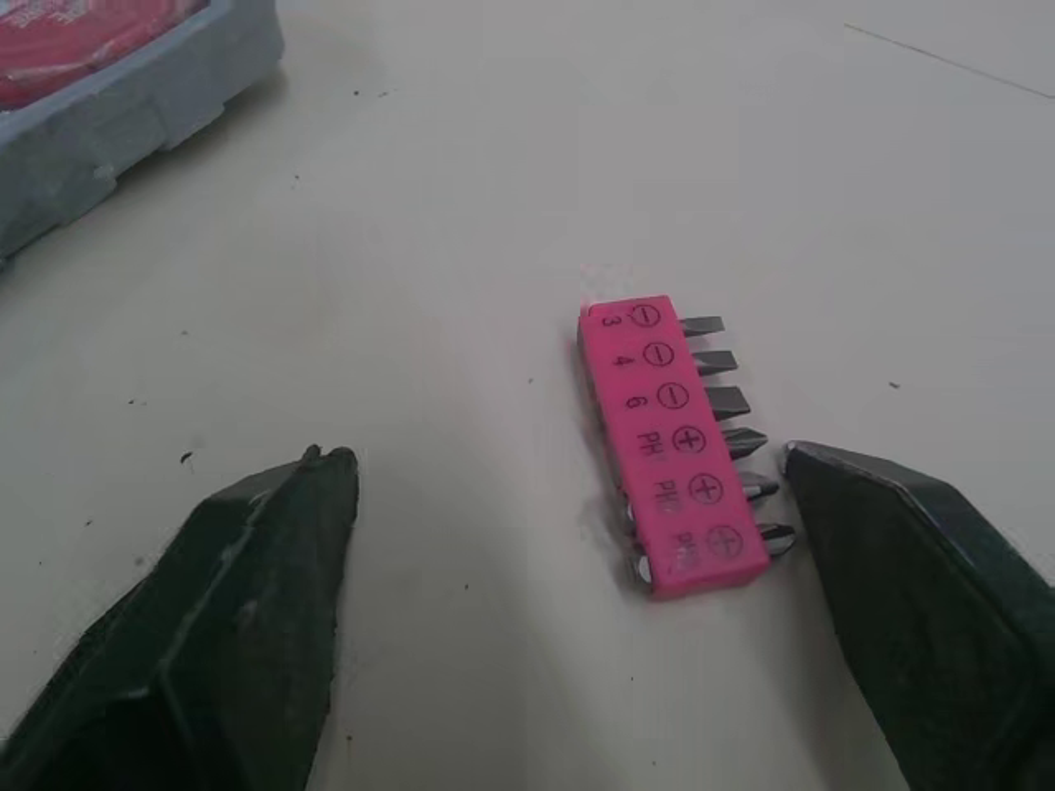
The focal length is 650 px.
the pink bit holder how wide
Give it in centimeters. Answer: About 1.6cm
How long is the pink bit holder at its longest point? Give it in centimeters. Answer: About 4.6cm
